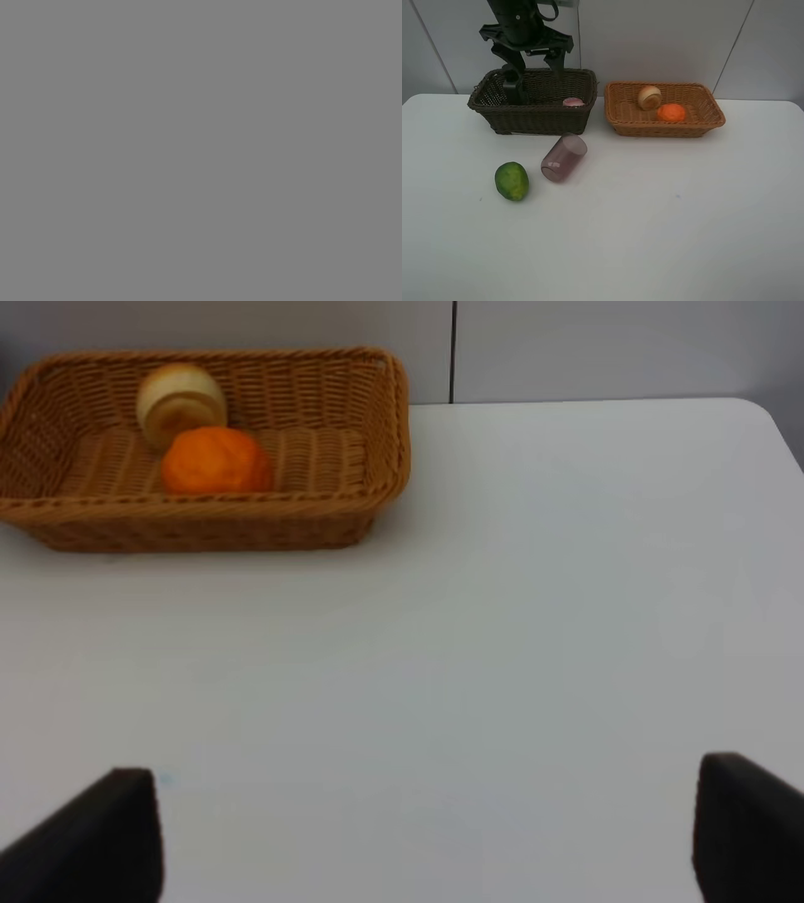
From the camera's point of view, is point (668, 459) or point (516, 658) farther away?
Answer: point (668, 459)
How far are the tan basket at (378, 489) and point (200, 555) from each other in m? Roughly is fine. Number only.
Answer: 0.15
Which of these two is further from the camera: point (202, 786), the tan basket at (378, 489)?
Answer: tan basket at (378, 489)
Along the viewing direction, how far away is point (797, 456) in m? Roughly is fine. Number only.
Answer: 0.71
